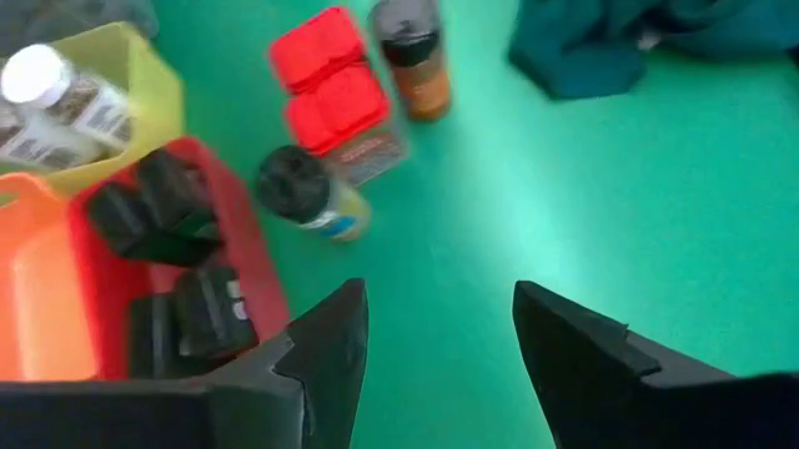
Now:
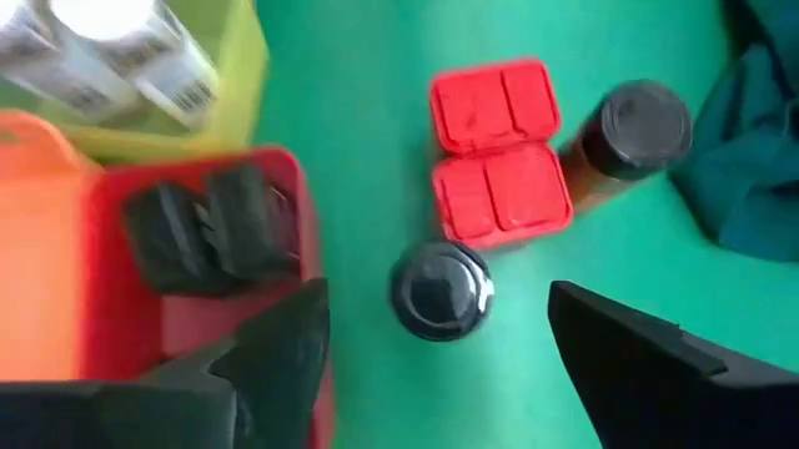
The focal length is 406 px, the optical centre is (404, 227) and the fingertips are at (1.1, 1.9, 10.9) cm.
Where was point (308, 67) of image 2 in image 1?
[211, 81]
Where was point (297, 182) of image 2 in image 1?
[202, 156]
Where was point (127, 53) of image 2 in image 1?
[60, 106]
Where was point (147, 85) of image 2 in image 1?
[86, 128]
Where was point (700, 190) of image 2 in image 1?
[531, 60]
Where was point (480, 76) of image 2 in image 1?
[298, 33]
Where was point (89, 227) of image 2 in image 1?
[73, 236]
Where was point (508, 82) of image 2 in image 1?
[317, 29]
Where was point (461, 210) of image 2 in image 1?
[306, 131]
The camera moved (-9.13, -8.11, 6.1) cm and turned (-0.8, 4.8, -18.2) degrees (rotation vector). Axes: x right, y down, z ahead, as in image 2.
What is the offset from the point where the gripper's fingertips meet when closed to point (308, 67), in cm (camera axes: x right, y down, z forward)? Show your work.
Match in image 1: (211, 81)
Lens distortion: small
With the camera's turn undone = (211, 81) rotated by (0.8, -4.8, 18.2) degrees = (227, 8)
Disparity in x = 227 − 308 = -81 px
Pixels from centre = 227 − 404 = -177 px
Depth = (focal length × move right − pixels from centre × move ahead) / disparity = (406 × (-9.13) − (-177) × 6.1) / (-81) = (-3706.78 − (-1079.7)) / (-81) = -2627.08 / (-81) = 32.4 cm
Right of the camera = (x − centre x) × depth / focal length = (308 − 404) × 32.4 / 406 = -7.7 cm
Down from the camera = (y − centre y) × depth / focal length = (67 − 227) × 32.4 / 406 = -12.8 cm
Offset = (right, down, depth) − fingertips = (-7.7, -12.8, 32.4) − (1.1, 1.9, 10.9) = (-8.8, -14.7, 21.5) cm
Would closing now pinch that exact spot? no
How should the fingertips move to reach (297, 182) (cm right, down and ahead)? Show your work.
Match in image 1: (202, 156)
Lens distortion: small
With the camera's turn undone = (202, 156) rotated by (0.8, -4.8, 18.2) degrees = (193, 79)
Disparity in x = 193 − 297 = -104 px
Pixels from centre = 193 − 404 = -211 px
Depth = (focal length × move right − pixels from centre × move ahead) / disparity = (406 × (-9.13) − (-211) × 6.1) / (-104) = (-3706.78 − (-1287.1)) / (-104) = -2419.68 / (-104) = 23.3 cm
Right of the camera = (x − centre x) × depth / focal length = (297 − 404) × 23.3 / 406 = -6.1 cm
Down from the camera = (y − centre y) × depth / focal length = (182 − 227) × 23.3 / 406 = -2.6 cm
Offset = (right, down, depth) − fingertips = (-6.1, -2.6, 23.3) − (1.1, 1.9, 10.9) = (-7.2, -4.5, 12.4) cm
Would closing now pinch that exact spot? no
